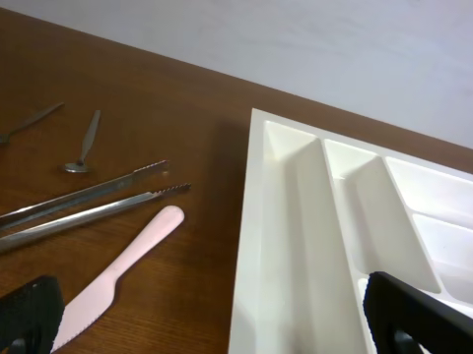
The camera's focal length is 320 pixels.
> If the pink knife located at column 89, row 305 slid a bit rightward in the camera's view, would the room between it and the gripper become smaller or larger?
smaller
> To spot the pink knife located at column 89, row 305 near the beginning of an edge-to-edge sweep of the photo, should the sweep begin at the left or right edge?
left
